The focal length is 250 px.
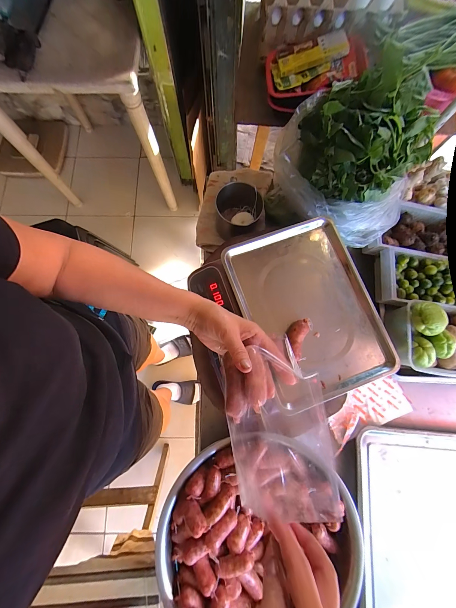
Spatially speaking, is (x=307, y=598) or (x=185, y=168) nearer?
(x=307, y=598)

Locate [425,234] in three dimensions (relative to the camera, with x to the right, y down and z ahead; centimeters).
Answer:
(49.5, -17.3, 62.4)

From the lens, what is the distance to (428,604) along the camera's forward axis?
0.541 meters

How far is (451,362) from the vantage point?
58.1 centimetres

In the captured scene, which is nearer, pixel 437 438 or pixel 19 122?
pixel 437 438

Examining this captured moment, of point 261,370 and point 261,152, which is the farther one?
point 261,152

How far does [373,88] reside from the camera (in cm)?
43.6

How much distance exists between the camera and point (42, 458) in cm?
19.7

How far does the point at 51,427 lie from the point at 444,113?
890 mm

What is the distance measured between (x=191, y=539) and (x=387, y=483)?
46.0 cm

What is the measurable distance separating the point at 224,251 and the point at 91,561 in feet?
2.243

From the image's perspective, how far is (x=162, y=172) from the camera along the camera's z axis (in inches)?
45.27

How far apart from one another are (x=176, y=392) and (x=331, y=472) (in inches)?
32.30

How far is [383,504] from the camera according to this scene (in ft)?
1.904

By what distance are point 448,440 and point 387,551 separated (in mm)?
288

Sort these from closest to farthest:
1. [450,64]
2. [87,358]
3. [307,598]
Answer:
[307,598] → [87,358] → [450,64]

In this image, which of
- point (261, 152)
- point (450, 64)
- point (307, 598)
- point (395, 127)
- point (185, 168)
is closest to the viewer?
point (307, 598)

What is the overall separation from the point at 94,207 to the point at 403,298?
4.926 feet

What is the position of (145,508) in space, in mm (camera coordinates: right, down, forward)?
(-308, 762, 931)

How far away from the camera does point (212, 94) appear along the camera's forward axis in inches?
37.10

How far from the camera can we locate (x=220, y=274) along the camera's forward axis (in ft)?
1.687

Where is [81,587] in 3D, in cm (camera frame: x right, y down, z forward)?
(-28.1, 54.4, 47.9)

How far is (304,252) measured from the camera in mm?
484
